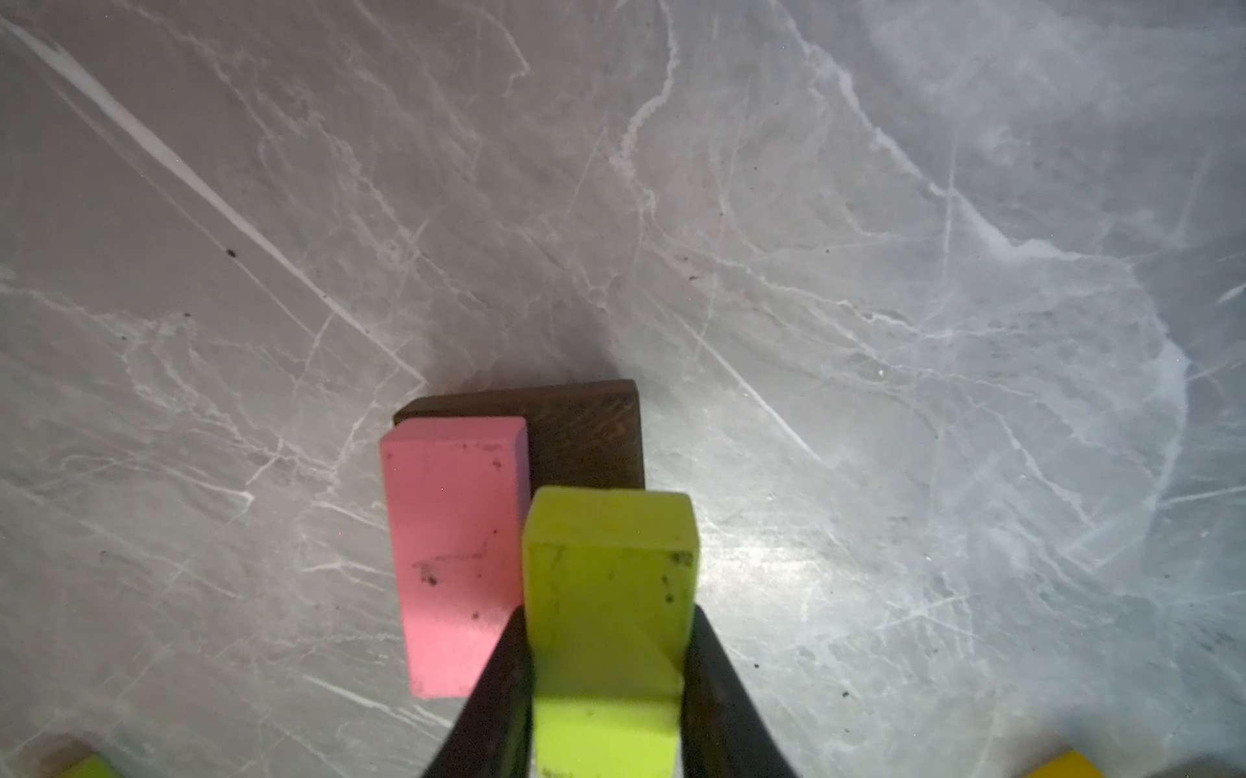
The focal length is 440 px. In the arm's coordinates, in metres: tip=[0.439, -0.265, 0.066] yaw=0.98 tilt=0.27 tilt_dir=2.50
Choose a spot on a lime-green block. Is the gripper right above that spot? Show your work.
Lime-green block: at (610, 592)
Where the gripper would land: (603, 634)
Offset right in the image ≈ 0.001 m
Offset up in the image ≈ 0.021 m
Image right, in the arm's axes = (cos(yaw), sin(yaw)) = (cos(0.98), sin(0.98)) = (0.557, 0.830)
Image up, in the arm's axes = (-sin(yaw), cos(yaw)) = (-0.830, 0.557)
Move = offset right * image right + offset up * image up = 0.001 * (0.557, 0.830) + 0.021 * (-0.830, 0.557) = (-0.017, 0.013) m
New position = tip + move = (0.439, -0.265) + (-0.017, 0.013) = (0.422, -0.252) m
Length of the move = sqrt((-0.017)^2 + 0.013^2) = 0.021 m
Lined up (within 0.02 m)? 0.021 >= 0.02, so no
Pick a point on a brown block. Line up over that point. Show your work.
Brown block: at (586, 432)
Where the gripper would land: (603, 634)
Offset right in the image ≈ -0.003 m
Offset up in the image ≈ 0.037 m
Image right, in the arm's axes = (cos(yaw), sin(yaw)) = (cos(0.98), sin(0.98)) = (0.557, 0.830)
Image up, in the arm's axes = (-sin(yaw), cos(yaw)) = (-0.830, 0.557)
Move = offset right * image right + offset up * image up = -0.003 * (0.557, 0.830) + 0.037 * (-0.830, 0.557) = (-0.032, 0.018) m
New position = tip + move = (0.439, -0.265) + (-0.032, 0.018) = (0.407, -0.247) m
Length of the move = sqrt((-0.032)^2 + 0.018^2) = 0.037 m
Lined up before the move (within 0.02 m)? 0.037 >= 0.02, so no
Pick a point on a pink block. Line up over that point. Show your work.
Pink block: at (455, 552)
Where the gripper would land: (603, 634)
Offset right in the image ≈ -0.032 m
Offset up in the image ≈ 0.016 m
Image right, in the arm's axes = (cos(yaw), sin(yaw)) = (cos(0.98), sin(0.98)) = (0.557, 0.830)
Image up, in the arm's axes = (-sin(yaw), cos(yaw)) = (-0.830, 0.557)
Move = offset right * image right + offset up * image up = -0.032 * (0.557, 0.830) + 0.016 * (-0.830, 0.557) = (-0.031, -0.018) m
New position = tip + move = (0.439, -0.265) + (-0.031, -0.018) = (0.408, -0.283) m
Length of the move = sqrt((-0.031)^2 + (-0.018)^2) = 0.036 m
Lined up before the move (within 0.02 m)? 0.036 >= 0.02, so no
